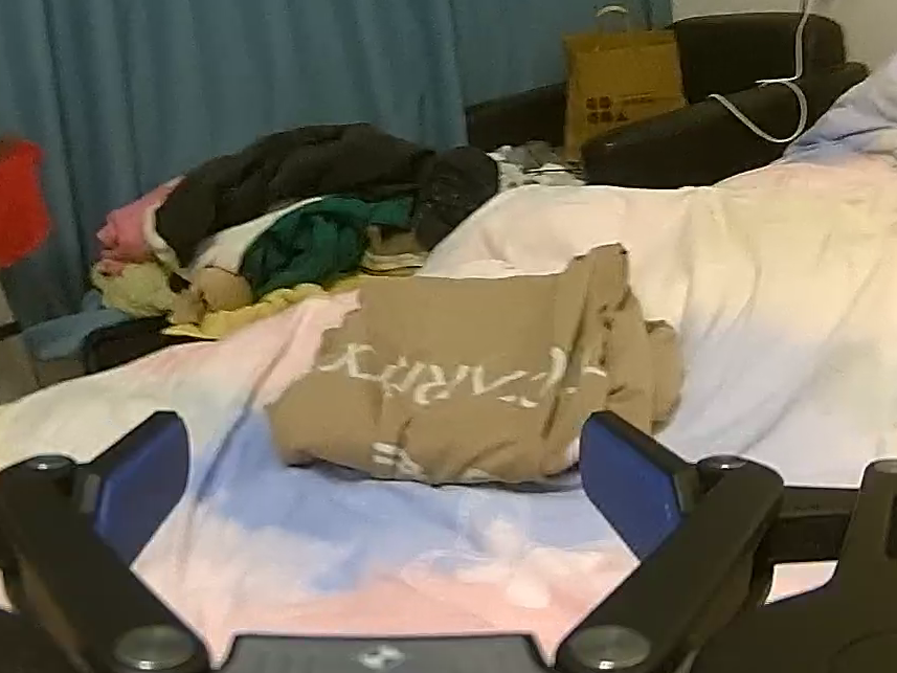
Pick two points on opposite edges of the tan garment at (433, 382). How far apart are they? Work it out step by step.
Actual size ≈ 27.6 cm
Edge pixels: (271, 407), (678, 346)
Size in pixels = √((678 - 271)² + (407 - 346)²) = 412 px
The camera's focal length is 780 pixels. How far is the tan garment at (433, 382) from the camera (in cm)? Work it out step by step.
Depth = focal length · actual size / size in pixels = 780 · 27.6 / 412 = 52.3 cm
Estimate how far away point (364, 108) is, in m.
1.75
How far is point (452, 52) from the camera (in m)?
1.74
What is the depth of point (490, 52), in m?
1.81
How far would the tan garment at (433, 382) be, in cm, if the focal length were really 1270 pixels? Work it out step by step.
Depth = focal length · actual size / size in pixels = 1270 · 27.6 / 412 = 85.1 cm
